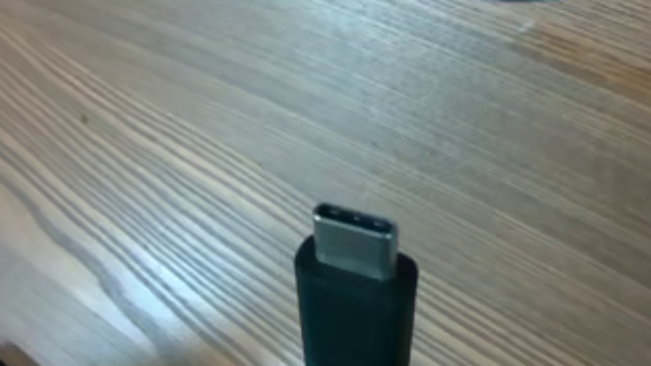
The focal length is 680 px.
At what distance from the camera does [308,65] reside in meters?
0.393

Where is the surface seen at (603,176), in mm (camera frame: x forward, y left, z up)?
(316, -132, 3)

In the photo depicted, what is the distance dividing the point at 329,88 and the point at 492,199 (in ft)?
0.369

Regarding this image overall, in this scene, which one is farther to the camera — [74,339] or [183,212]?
[74,339]

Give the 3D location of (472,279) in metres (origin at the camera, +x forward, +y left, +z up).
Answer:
(0.346, -0.076, -0.050)

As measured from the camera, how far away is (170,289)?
0.442 m

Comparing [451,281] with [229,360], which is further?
[229,360]

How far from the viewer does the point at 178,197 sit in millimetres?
438

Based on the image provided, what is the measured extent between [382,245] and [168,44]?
1.309 feet

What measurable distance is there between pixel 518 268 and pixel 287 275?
0.440 ft

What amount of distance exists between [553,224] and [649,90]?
0.251 ft

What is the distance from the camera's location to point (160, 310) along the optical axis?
1.461ft

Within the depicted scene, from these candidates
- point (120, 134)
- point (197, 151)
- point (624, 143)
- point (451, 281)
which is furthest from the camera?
point (120, 134)

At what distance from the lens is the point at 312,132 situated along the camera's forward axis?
0.392m

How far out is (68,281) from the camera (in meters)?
0.486

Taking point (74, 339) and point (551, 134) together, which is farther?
point (74, 339)

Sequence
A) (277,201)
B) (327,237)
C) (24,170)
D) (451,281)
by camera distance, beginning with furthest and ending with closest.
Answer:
(24,170) → (277,201) → (451,281) → (327,237)

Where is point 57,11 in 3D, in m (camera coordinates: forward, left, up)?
(0.494, 0.191, 0.123)

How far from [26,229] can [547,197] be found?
0.375 metres

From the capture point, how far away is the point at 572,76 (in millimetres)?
323

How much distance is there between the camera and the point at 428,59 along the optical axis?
359mm

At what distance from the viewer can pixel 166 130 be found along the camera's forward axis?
44.3cm
